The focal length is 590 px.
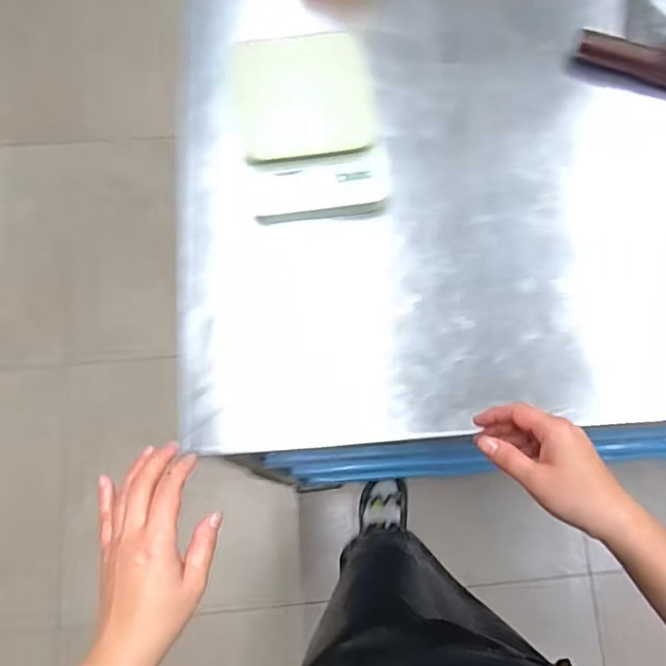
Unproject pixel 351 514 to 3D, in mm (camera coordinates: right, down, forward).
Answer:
(50, 433, 1353)

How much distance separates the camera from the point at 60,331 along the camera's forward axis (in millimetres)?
1567

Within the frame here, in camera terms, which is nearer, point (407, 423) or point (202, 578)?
point (202, 578)

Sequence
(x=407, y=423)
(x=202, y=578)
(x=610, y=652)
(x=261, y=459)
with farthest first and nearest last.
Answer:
(x=610, y=652) > (x=261, y=459) > (x=407, y=423) > (x=202, y=578)

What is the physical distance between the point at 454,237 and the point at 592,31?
1.026 feet

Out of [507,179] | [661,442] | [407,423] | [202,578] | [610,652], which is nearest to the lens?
[202,578]

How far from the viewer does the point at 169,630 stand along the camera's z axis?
0.419m

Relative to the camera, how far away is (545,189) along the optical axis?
2.123 ft

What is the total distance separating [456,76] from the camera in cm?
69.0

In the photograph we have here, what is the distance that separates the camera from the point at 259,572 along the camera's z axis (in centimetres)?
133.0

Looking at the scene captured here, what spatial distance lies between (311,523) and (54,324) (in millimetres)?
812

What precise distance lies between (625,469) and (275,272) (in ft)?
3.726

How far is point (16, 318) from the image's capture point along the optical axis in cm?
158.9

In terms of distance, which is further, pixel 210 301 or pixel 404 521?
pixel 404 521

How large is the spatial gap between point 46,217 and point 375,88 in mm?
1243

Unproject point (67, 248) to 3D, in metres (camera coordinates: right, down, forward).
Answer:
(-0.658, -0.202, 1.619)

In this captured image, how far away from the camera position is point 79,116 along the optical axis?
6.318 ft

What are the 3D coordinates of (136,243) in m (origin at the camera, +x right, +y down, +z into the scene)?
(-0.506, -0.227, 1.679)

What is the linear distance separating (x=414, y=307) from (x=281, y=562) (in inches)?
37.00

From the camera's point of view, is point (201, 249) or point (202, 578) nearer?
point (202, 578)

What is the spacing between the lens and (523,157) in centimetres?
65.7

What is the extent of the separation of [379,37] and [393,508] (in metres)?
0.957

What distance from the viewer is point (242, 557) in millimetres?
1344
